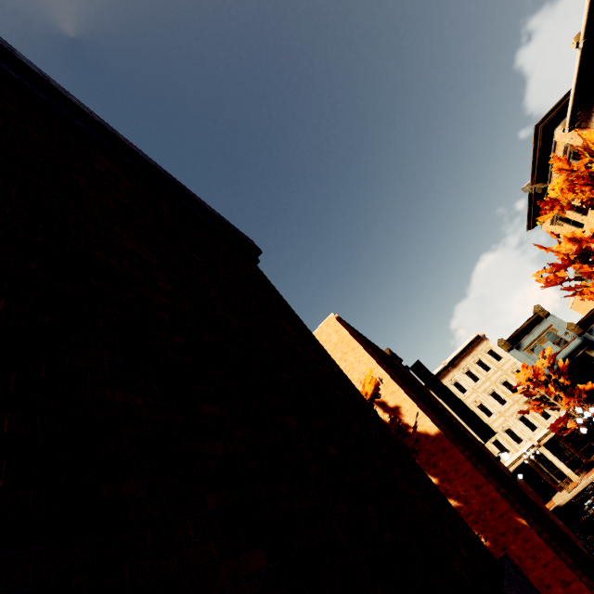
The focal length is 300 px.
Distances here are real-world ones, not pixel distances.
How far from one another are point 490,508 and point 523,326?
28774 mm

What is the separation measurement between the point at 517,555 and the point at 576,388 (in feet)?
81.4

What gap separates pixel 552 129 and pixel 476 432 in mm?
19102

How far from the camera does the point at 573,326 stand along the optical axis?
28.2 m

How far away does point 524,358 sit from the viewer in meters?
29.7

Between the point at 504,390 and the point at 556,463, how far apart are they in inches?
268

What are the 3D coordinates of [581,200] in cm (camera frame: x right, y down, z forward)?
(1129, -385, 1179)

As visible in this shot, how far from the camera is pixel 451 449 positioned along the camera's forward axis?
30.3 feet

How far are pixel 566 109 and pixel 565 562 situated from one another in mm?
23625

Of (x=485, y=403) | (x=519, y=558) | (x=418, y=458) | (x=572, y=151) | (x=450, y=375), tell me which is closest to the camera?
(x=519, y=558)

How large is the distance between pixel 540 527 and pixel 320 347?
336 inches

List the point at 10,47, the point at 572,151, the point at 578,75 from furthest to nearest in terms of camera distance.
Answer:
1. the point at 572,151
2. the point at 578,75
3. the point at 10,47

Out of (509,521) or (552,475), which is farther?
(552,475)

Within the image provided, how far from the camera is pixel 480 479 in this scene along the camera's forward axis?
859 centimetres

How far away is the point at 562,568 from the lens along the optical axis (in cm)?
714

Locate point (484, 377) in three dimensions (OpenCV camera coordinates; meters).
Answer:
(19.82, 8.47, 31.33)

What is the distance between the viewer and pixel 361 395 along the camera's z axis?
165 inches

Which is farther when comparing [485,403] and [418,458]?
[485,403]

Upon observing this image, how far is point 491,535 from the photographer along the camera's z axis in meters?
8.02

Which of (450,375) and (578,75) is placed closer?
(578,75)

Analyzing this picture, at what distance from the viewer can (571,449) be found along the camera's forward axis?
1022 inches

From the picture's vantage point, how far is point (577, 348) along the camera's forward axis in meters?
28.0

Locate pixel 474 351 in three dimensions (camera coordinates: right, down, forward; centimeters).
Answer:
(1964, 600, 3281)
